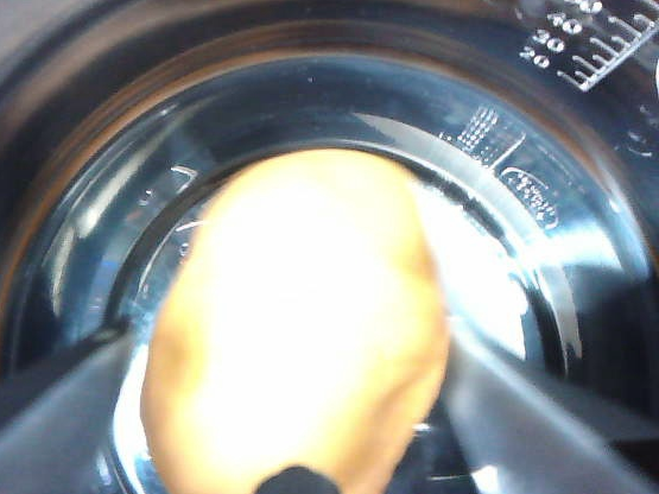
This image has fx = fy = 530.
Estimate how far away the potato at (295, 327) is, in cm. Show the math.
True size ≈ 5.6 cm
Endpoints: (295, 153), (295, 466)
Size in pixels = 466 − 153 = 313 px
Depth = focal length × true size ÷ size in pixels = 530 × 5.6 ÷ 313 = 9.5 cm
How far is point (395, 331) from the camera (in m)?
0.089
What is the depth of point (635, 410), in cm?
13.8
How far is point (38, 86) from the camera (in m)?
0.127
